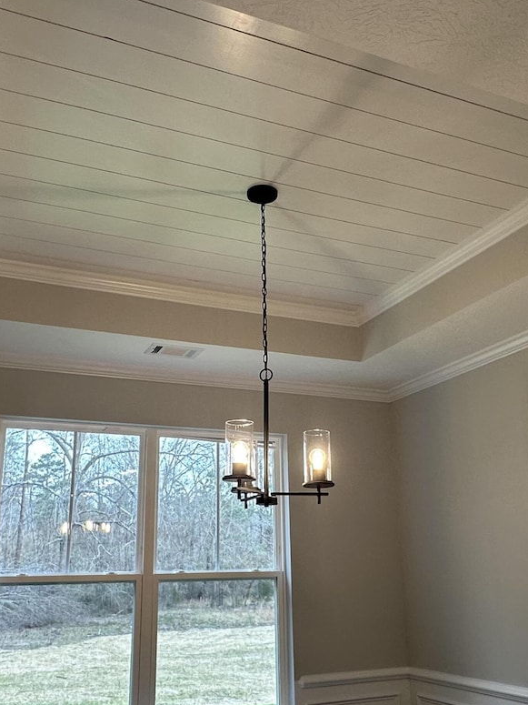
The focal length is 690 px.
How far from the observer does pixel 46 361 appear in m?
3.67

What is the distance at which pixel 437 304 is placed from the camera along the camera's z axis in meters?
3.24

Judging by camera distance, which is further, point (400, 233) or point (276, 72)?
point (400, 233)

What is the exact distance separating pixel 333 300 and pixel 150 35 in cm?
199

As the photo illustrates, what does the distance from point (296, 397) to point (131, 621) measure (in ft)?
5.18

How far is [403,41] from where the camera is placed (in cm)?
150

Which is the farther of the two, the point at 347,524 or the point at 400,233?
the point at 347,524

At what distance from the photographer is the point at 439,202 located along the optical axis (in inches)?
107

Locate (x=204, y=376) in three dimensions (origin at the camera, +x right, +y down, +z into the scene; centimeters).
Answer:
(-34, 14, 400)

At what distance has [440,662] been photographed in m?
3.77

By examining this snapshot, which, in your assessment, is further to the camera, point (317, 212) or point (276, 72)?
point (317, 212)

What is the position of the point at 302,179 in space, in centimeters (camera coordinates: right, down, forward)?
(14, -64, 257)

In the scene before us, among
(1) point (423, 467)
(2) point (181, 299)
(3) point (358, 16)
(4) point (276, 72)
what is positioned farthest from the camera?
(1) point (423, 467)

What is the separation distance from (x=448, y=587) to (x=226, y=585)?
1.23 metres

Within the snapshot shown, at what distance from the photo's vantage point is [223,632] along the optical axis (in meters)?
3.77

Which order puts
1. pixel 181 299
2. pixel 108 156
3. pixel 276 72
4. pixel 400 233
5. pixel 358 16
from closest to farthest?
pixel 358 16, pixel 276 72, pixel 108 156, pixel 400 233, pixel 181 299

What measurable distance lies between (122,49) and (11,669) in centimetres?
285

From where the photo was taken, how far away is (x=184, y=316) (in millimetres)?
3466

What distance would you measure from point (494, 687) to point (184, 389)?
2.23 metres

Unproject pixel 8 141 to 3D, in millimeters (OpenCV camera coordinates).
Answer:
(-852, -704, 2319)

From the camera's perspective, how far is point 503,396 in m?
3.54

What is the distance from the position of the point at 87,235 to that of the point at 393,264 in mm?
1387

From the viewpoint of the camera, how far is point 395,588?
13.6 feet
